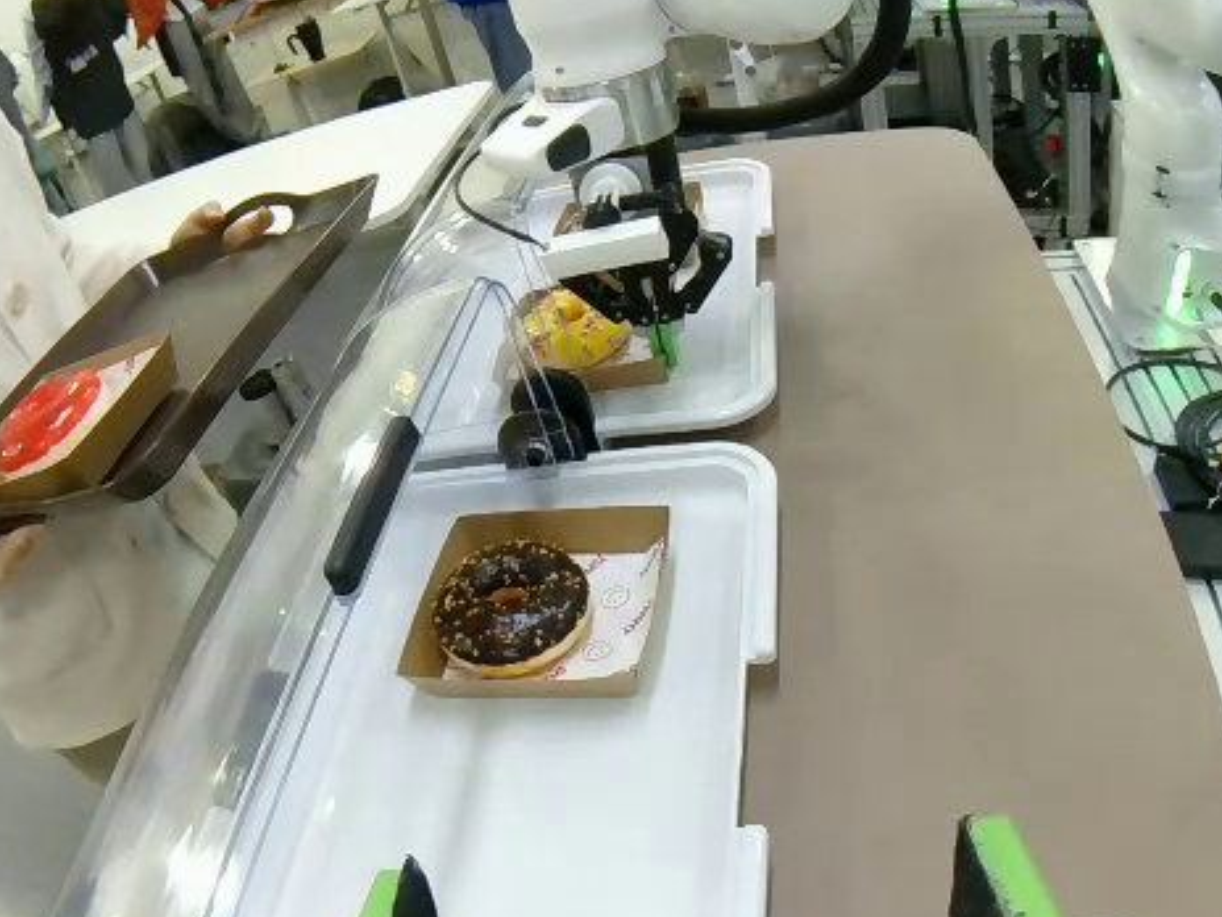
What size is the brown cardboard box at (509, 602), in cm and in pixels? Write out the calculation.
Physical size ~ 14.2 cm
Edges: (420, 602), (657, 602)
Size in the image = 657 - 420 = 237 px
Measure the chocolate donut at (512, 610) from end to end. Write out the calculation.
Physical size ~ 9.2 cm
Edges: (433, 608), (588, 608)
Size in the image = 588 - 433 = 155 px
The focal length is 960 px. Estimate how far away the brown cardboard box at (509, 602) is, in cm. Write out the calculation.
Depth = focal length * physical size / size in the image = 960 * 14.2 / 237 = 57.5 cm
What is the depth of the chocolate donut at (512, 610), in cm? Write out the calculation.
Depth = focal length * physical size / size in the image = 960 * 9.2 / 155 = 57.0 cm
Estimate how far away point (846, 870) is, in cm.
42.4
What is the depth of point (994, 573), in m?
0.524
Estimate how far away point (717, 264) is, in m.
0.635
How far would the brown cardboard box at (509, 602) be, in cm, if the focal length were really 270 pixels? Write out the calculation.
Depth = focal length * physical size / size in the image = 270 * 14.2 / 237 = 16.2 cm
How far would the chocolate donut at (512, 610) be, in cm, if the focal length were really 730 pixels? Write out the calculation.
Depth = focal length * physical size / size in the image = 730 * 9.2 / 155 = 43.3 cm
